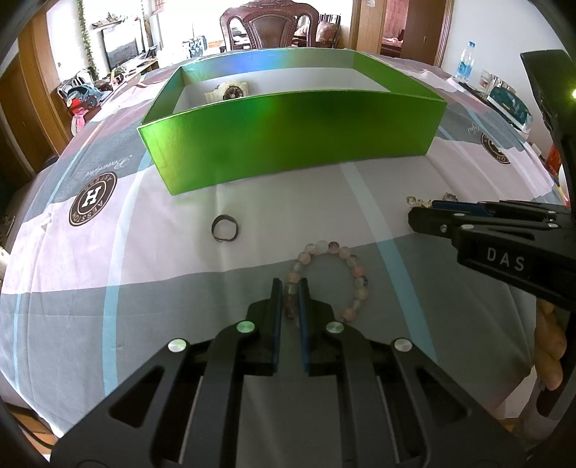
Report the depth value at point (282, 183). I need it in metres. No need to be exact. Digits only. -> 0.18
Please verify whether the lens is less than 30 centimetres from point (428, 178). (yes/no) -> Yes.
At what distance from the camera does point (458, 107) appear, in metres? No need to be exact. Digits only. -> 0.34
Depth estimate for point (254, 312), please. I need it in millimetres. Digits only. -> 91
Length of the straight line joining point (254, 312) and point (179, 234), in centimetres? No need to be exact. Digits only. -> 10
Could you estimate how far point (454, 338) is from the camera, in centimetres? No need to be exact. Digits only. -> 11
